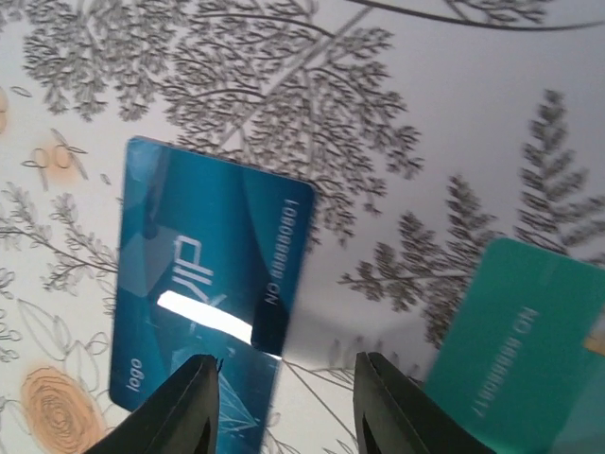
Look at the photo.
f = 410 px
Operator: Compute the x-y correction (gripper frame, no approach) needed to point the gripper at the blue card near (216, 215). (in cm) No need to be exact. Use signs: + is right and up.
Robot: [-2, 3]
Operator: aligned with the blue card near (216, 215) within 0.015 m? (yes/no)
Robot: no
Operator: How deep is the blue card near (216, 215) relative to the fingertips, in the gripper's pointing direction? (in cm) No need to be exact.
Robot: 2
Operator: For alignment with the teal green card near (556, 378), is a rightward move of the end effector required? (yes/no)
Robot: yes
